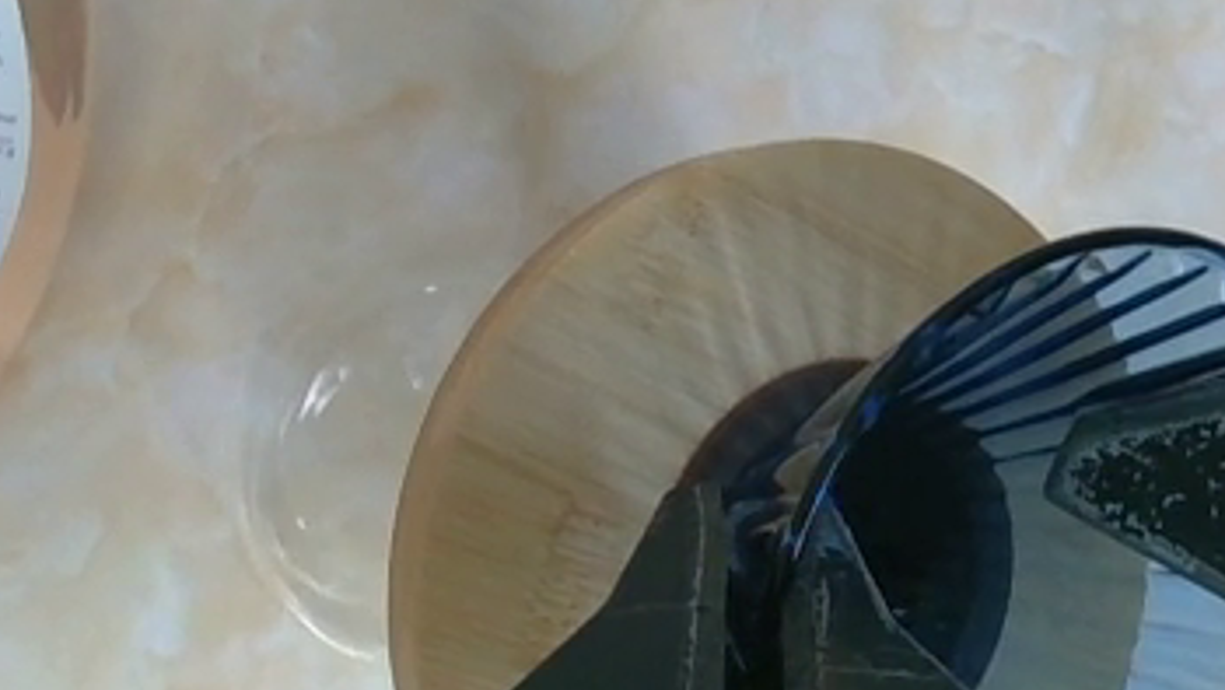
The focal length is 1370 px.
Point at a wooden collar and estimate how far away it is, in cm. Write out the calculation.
Position in the image: (631, 362)
Edges: (389, 585), (899, 151)
Size in pixels = √((899 − 389)² + (585 − 151)²) = 670 px
True size ≈ 8.8 cm
Distance from the camera = focal length × true size / size in pixels = 1370 × 8.8 / 670 = 18.0 cm
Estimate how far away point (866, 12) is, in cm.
36.2
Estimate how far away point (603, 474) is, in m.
0.17
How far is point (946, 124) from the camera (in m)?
0.38
